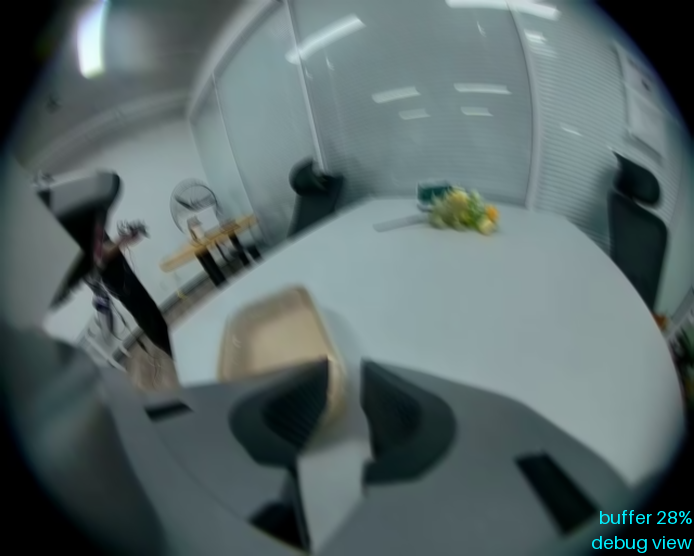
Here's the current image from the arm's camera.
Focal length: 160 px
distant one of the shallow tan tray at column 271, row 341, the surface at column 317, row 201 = surface at column 317, row 201
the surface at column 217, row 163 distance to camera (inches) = 55.8
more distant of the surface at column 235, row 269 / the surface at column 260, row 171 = surface at column 235, row 269
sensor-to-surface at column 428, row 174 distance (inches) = 25.7
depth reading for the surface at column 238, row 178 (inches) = 54.8
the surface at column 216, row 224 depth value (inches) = 45.5
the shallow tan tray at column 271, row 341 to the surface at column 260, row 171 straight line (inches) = 61.7
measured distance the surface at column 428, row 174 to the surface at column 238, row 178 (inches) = 72.0
